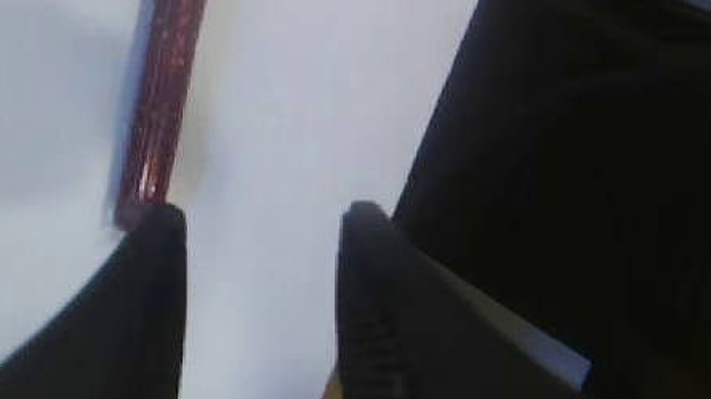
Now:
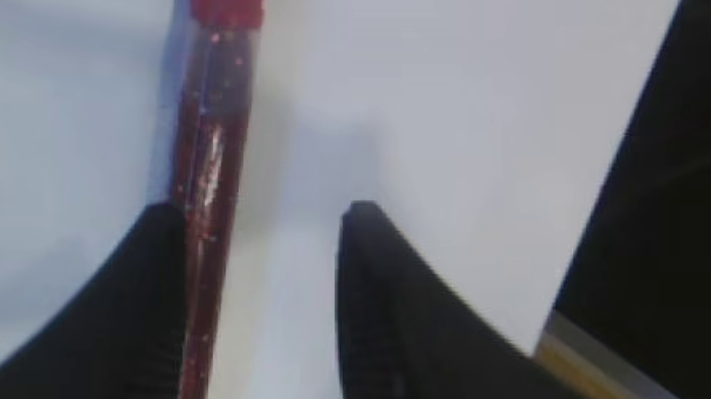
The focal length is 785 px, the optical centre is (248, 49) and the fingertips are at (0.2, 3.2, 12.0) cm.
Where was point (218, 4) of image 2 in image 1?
out of view
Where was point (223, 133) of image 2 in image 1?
out of view
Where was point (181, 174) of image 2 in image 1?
[161, 10]
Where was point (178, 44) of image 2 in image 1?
out of view
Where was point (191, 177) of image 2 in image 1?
[168, 11]
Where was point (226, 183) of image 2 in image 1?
[192, 21]
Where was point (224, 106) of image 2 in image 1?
out of view
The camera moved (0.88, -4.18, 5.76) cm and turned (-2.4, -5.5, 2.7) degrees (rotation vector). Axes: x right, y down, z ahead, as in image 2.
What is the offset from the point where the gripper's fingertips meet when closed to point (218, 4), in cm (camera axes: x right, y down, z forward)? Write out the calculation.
Same point in image 1: out of view, so can't triangulate
Depth by eye ≈ 14.1 cm
Right of the camera = (x - centre x) × depth / focal length = (218 - 248) × 14.1 / 785 = -0.5 cm
Down from the camera = (y - centre y) × depth / focal length = (4 - 49) × 14.1 / 785 = -0.8 cm
From the fingertips = (right, down, depth) - fingertips = (-0.5, -0.8, 14.1) - (0.2, 3.2, 12.0) = (-0.7, -4.0, 2.1) cm
Would the fingertips close on that exact spot? no
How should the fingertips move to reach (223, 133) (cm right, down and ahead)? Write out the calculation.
Same point in image 1: out of view, so can't triangulate
Depth by eye ≈ 14.9 cm
Right of the camera = (x - centre x) × depth / focal length = (223 - 248) × 14.9 / 785 = -0.5 cm
Down from the camera = (y - centre y) × depth / focal length = (133 - 49) × 14.9 / 785 = 1.6 cm
From the fingertips = (right, down, depth) - fingertips = (-0.5, 1.6, 14.9) - (0.2, 3.2, 12.0) = (-0.7, -1.6, 2.9) cm
Would the fingertips close on that exact spot? no
